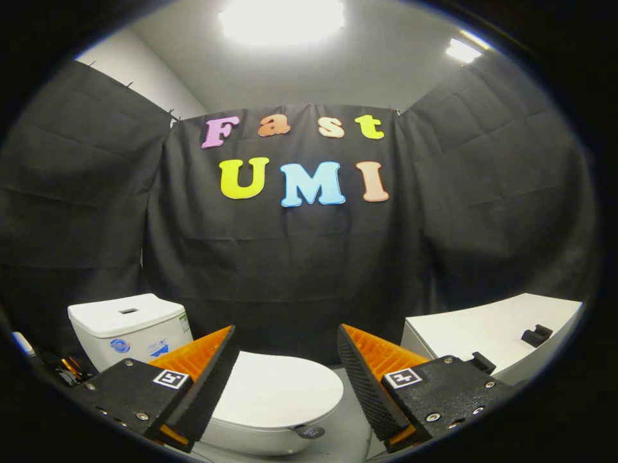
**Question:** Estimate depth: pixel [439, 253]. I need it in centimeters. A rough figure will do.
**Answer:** 101 centimeters

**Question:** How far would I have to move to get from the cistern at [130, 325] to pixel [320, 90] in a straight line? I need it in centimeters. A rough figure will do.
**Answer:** 263 centimeters

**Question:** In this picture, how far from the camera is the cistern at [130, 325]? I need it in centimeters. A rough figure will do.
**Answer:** 29 centimeters

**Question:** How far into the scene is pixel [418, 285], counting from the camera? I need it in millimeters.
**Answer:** 1083 millimeters

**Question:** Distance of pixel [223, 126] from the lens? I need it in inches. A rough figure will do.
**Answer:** 49 inches

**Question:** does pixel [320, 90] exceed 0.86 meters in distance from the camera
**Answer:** Yes

